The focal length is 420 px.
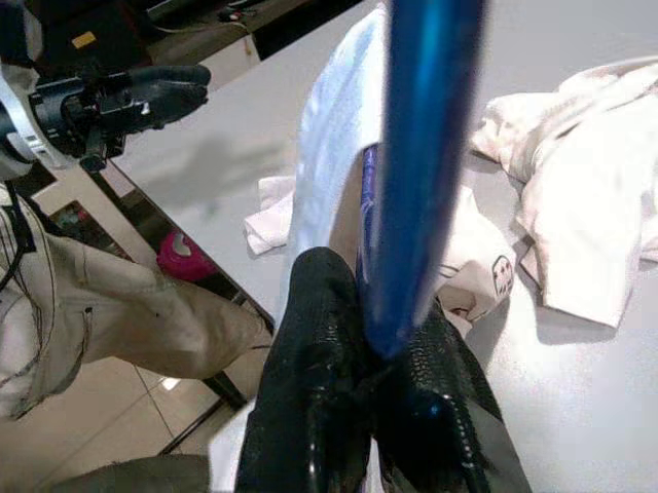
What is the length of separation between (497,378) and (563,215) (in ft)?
0.387

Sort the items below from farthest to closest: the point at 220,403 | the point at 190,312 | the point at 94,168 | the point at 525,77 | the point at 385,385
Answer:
1. the point at 220,403
2. the point at 190,312
3. the point at 525,77
4. the point at 94,168
5. the point at 385,385

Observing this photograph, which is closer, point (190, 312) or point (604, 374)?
point (604, 374)

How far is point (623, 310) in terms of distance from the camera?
26.2 centimetres

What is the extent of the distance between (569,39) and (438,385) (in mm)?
569

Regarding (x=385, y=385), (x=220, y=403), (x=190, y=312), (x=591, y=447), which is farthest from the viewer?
(x=220, y=403)

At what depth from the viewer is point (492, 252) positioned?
0.833ft

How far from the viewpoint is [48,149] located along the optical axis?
0.308 metres

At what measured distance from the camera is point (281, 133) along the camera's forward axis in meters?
0.515

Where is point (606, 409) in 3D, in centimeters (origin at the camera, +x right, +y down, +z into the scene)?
(15.7, 9.5, 23.0)

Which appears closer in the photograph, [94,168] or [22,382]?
[94,168]

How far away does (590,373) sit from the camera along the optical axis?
0.799ft

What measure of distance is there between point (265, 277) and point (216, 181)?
6.90 inches

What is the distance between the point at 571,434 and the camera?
0.226 m

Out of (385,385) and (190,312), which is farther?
(190,312)

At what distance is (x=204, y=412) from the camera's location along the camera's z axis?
1.036 meters

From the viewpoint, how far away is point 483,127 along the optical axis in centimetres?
38.7

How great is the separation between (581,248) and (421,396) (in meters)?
0.257

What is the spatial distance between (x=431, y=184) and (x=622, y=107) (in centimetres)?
35.4

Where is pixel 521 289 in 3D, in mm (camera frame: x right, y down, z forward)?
(138, 34, 290)

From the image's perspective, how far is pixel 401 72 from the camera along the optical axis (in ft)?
0.176

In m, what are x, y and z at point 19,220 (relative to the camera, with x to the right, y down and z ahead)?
(-0.323, -0.022, 0.424)

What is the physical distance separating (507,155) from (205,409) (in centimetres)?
96.6
